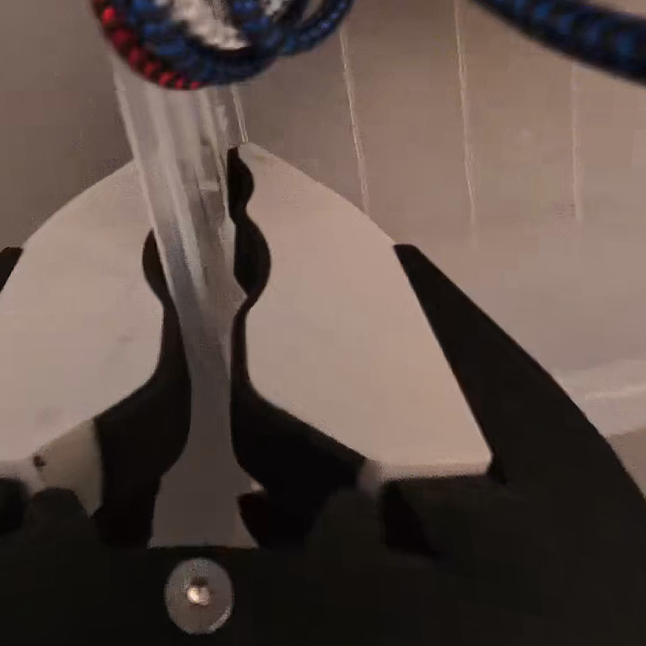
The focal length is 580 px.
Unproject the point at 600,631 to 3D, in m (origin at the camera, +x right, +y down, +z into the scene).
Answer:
(0.023, 0.025, 0.063)

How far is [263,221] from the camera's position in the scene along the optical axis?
0.099 m

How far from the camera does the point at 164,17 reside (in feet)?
0.214

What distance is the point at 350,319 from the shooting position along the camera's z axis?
0.086 meters

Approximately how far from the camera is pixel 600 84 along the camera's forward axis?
19.0 cm

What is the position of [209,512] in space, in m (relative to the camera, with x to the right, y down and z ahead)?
(-0.048, 0.072, 0.248)

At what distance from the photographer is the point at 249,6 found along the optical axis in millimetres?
74

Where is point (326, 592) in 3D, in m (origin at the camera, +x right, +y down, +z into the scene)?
(-0.001, 0.022, 0.057)

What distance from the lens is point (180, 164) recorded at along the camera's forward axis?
0.105 metres

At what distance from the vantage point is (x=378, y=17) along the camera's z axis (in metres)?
0.163

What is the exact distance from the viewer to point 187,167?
107 mm

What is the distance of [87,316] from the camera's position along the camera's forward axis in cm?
7.9
